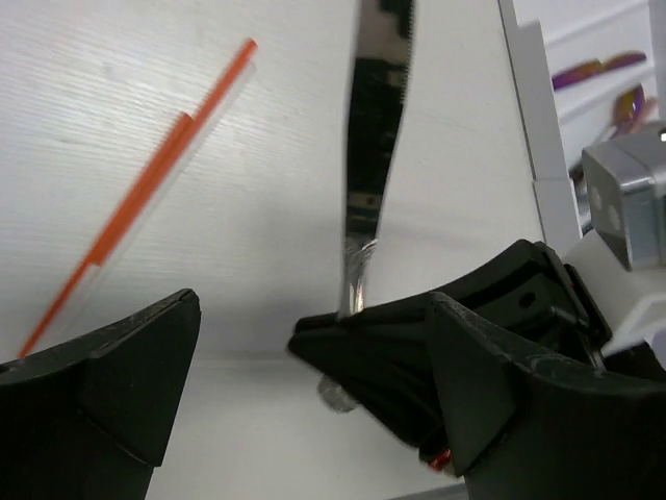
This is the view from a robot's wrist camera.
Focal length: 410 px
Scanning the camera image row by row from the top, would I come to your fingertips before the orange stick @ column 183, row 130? no
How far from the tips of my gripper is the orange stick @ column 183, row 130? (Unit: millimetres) approximately 188 mm
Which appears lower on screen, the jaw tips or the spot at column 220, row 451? the spot at column 220, row 451
